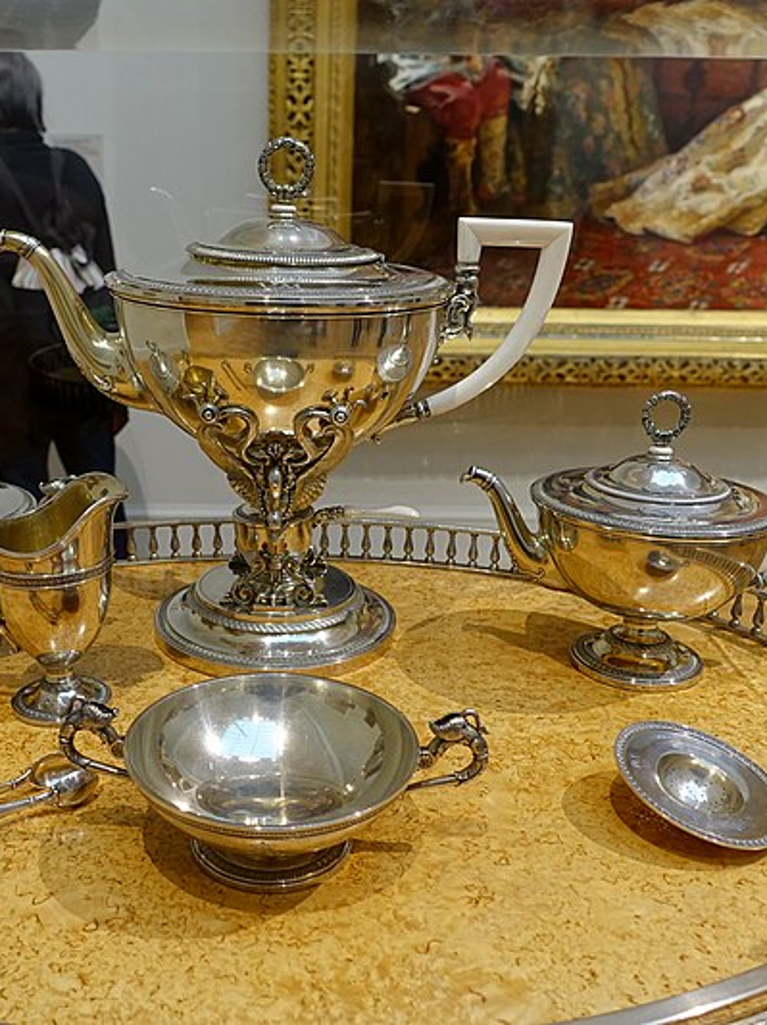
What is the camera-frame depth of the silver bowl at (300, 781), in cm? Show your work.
Edges: (75, 765), (474, 711)
Physical span across the view ≈ 20.8 cm
Apparent span = √((474 − 75)² + (765 − 711)²) = 403 px
Focal length ≈ 1080 px
Distance from the camera = focal length × physical span / apparent span = 1080 × 20.8 / 403 = 55.7 cm
